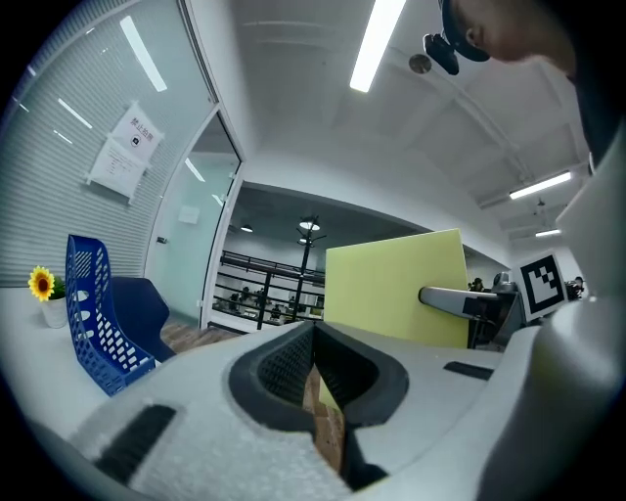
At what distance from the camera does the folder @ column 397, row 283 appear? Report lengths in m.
0.21 meters.
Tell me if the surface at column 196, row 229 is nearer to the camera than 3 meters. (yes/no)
Yes.
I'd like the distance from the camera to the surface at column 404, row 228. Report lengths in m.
4.00 meters.
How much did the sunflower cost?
The photo doesn't show what the sunflower cost, so I can't tell.
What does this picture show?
A fisheye view of an office-like room from a gripper, with a flat yellow-green object held by another gripper, a blue perforated holder, a potted sunflower and part of a person at the top right.
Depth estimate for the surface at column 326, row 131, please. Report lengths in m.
2.21 meters.
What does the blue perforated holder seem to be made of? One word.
Plastic
